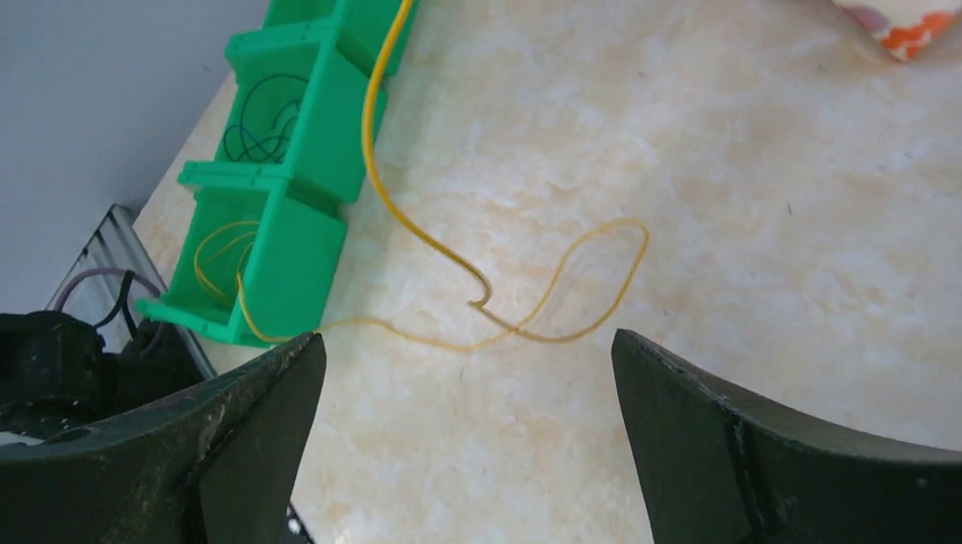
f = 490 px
Input: How far must the jaws travel forward to reach the level of the floral cloth at (900, 33) (cm)? Format: JSON
Output: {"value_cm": 16.3}
Input: Can you confirm the floral cloth at (900, 33) lies to the right of the end effector? Format: JSON
Output: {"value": true}
